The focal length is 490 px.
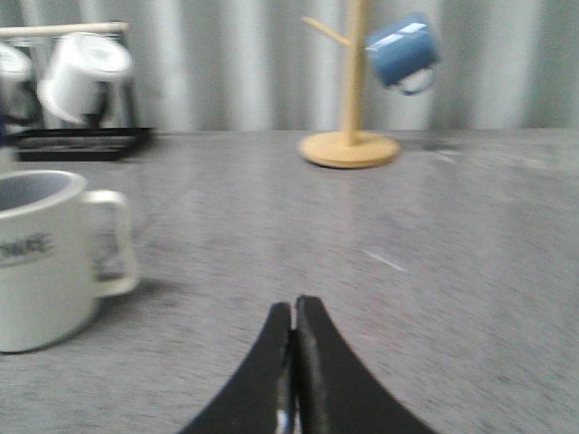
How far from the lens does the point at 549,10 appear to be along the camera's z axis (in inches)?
26.42

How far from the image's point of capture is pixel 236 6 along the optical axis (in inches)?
29.31

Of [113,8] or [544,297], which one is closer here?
[544,297]

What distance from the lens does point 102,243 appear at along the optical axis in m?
0.449

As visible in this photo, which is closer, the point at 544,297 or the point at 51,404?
the point at 51,404

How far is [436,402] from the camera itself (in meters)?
0.262

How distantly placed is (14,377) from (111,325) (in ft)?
0.203

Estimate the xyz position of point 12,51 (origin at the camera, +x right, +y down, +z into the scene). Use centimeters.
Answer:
(-37.4, -22.4, 66.6)

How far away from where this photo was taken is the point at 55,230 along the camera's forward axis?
299 mm

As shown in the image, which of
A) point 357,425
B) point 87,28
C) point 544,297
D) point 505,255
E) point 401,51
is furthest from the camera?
point 87,28

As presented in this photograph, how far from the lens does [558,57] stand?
2.281 ft

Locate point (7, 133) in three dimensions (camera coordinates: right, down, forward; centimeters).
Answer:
(-20.6, -6.1, 36.2)

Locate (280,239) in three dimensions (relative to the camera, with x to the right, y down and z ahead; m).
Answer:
(-0.008, 0.021, 0.440)

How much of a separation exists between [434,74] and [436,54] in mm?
177

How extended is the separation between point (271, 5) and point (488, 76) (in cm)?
34.1

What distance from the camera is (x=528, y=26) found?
68.6cm

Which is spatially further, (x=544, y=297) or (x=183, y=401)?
(x=544, y=297)

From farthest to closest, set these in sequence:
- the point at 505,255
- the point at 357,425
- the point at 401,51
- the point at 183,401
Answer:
the point at 401,51 → the point at 505,255 → the point at 183,401 → the point at 357,425

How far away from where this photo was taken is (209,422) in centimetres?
6.8

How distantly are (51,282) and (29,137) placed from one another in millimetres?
565

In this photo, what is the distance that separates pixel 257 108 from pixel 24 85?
336 millimetres

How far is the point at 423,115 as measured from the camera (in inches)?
30.46
